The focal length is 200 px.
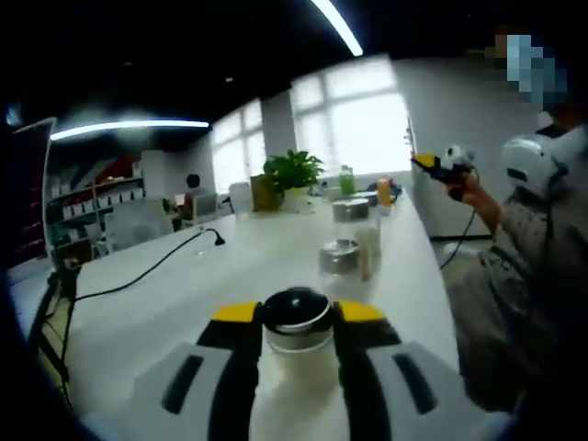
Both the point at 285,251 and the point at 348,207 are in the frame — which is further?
the point at 285,251

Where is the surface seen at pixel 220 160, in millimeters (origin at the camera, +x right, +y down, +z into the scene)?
(-1834, -1319, 4030)

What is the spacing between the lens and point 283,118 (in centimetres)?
294.9

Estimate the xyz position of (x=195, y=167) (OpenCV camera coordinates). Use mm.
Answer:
(-2940, -1403, 4717)

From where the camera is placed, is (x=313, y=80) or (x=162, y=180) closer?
(x=313, y=80)

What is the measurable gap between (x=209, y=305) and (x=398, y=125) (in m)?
2.650

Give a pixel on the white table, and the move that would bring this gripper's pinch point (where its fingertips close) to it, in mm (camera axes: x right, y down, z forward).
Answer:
[184,312], offset (-174, 96, 104)

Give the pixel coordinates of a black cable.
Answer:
(147,271)

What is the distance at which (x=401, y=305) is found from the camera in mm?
197

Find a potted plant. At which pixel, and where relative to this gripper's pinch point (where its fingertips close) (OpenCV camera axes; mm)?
(294,170), offset (-26, -325, 975)

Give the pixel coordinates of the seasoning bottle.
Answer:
(296, 354)

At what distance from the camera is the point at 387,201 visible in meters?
0.828

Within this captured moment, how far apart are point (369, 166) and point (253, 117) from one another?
7.928ft

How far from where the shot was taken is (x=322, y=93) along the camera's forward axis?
248.5 cm

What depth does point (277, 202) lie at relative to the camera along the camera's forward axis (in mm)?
1227

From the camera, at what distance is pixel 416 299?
0.199 m

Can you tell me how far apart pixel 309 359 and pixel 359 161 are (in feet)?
8.583

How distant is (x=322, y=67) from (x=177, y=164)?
15.084 ft

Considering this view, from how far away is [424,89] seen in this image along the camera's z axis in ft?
5.514

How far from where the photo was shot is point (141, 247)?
2.188 feet

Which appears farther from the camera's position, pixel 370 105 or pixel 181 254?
pixel 370 105
